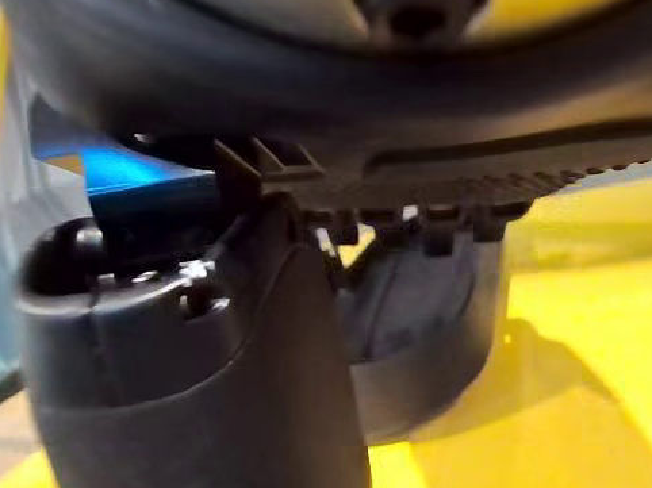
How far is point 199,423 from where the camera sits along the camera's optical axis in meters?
0.050

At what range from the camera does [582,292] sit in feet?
0.701

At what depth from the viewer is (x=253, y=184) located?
0.065m

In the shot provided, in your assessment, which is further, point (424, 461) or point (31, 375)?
point (424, 461)

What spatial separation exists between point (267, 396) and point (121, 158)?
0.038 meters

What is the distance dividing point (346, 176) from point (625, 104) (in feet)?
0.135

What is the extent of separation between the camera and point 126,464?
0.164ft

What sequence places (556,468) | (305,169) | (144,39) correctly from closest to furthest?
(144,39) < (305,169) < (556,468)

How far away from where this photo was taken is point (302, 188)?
0.245 feet

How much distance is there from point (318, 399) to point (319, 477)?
0.012 meters

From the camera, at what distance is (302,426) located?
0.062 m

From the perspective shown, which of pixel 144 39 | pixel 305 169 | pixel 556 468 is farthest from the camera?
pixel 556 468

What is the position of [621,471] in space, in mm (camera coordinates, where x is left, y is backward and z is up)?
(-103, -130, -80)

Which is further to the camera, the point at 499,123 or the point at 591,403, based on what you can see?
the point at 591,403

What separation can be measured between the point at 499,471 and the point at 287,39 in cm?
16.4

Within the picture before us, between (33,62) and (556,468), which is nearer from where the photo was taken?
(33,62)

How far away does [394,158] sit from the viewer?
0.062 metres

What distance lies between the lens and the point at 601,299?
20.5cm

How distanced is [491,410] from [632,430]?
5.2cm

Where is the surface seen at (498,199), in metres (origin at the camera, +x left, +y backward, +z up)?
(-0.034, -0.079, 0.009)

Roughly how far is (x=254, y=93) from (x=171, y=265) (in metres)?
0.024

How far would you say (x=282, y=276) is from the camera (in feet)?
0.208

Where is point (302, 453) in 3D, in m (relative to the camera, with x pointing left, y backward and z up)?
(0.003, -0.061, -0.032)
